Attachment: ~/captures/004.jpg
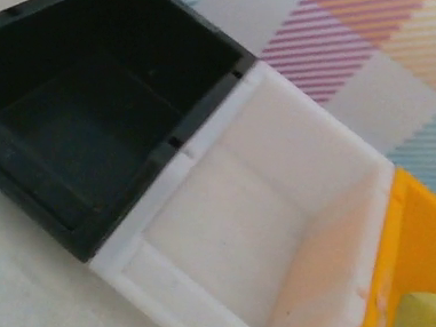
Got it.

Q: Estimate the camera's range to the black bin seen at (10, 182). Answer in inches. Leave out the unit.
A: 8.8
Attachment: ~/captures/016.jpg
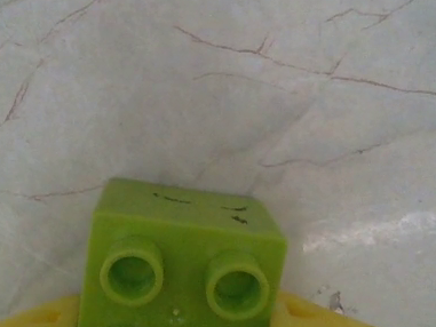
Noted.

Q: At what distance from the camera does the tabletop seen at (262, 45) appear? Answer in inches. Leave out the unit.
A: 3.3
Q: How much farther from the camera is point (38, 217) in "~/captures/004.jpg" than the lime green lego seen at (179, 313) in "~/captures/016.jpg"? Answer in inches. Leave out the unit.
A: 6.0
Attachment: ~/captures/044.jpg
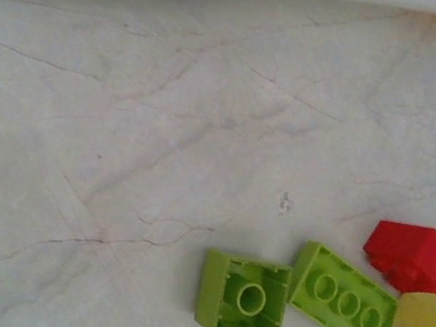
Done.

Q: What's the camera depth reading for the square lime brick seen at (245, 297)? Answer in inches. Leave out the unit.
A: 7.7
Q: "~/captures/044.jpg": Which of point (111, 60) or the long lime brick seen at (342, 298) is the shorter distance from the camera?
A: point (111, 60)
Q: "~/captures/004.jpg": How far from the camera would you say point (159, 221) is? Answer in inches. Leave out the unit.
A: 11.7
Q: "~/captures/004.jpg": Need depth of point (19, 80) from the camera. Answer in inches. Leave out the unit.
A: 10.8
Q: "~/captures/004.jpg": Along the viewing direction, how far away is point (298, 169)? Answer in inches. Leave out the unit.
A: 14.0
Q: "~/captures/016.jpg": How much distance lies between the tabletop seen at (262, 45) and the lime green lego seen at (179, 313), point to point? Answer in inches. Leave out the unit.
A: 2.0
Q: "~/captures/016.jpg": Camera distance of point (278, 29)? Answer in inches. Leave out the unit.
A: 3.3
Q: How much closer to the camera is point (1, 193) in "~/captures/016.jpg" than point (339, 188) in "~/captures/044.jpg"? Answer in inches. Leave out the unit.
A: 6.0
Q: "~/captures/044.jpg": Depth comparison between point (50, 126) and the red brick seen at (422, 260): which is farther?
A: red brick seen at (422, 260)
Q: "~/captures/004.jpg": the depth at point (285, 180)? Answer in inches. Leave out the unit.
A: 14.5
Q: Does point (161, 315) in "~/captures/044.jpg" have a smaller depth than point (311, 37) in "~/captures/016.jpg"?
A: No.
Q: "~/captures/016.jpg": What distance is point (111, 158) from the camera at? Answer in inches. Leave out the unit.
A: 3.4
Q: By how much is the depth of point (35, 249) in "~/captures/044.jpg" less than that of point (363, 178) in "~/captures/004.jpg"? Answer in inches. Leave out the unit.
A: 6.3
